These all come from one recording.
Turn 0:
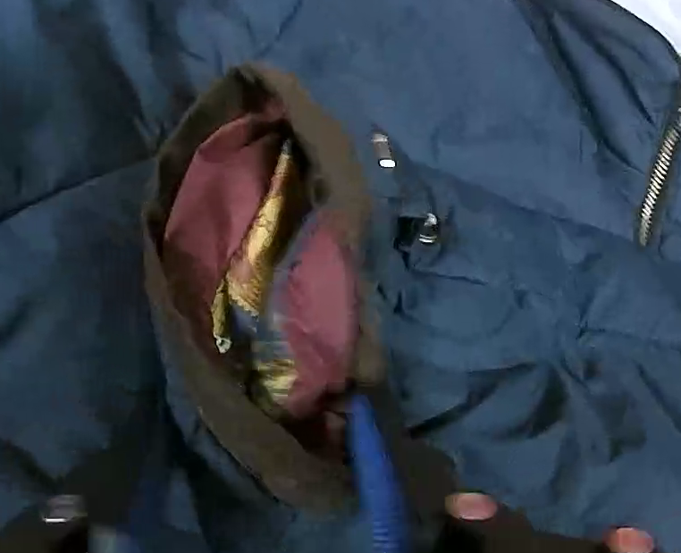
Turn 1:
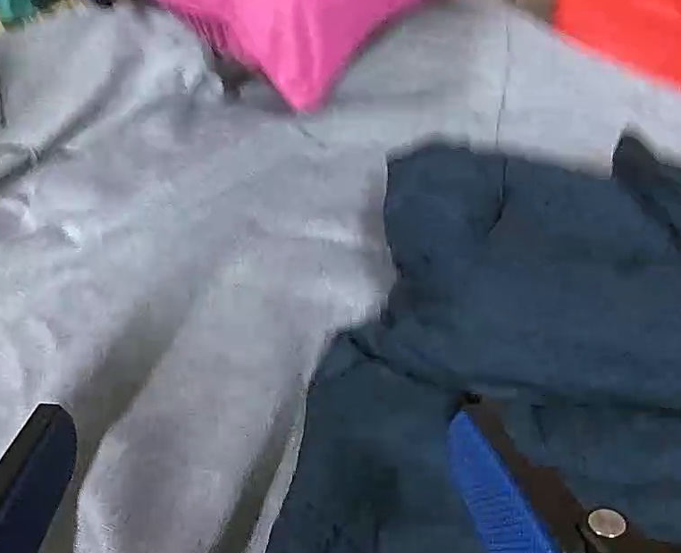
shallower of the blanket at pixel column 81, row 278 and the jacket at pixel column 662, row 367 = jacket
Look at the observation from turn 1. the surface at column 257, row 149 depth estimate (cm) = 41.1
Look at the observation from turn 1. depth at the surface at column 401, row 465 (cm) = 22.5
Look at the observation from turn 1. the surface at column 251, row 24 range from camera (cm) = 43.1
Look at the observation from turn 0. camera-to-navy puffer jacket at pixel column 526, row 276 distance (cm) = 17.1
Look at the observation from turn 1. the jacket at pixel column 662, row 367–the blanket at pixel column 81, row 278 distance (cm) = 31.5
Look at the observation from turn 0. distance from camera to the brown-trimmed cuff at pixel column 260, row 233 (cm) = 10.8
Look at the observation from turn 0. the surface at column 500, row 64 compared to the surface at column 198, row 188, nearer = surface at column 198, row 188
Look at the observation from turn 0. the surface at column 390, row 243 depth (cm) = 14.9
